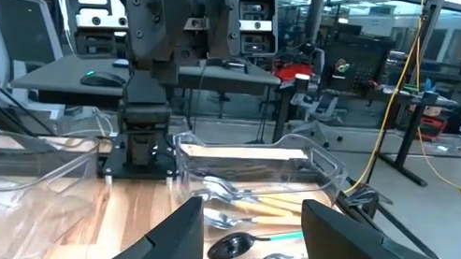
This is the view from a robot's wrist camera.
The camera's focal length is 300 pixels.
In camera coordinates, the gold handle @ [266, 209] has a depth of 50.4 cm.
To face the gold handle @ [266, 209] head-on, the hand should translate 4.7 cm right and 20.4 cm down.
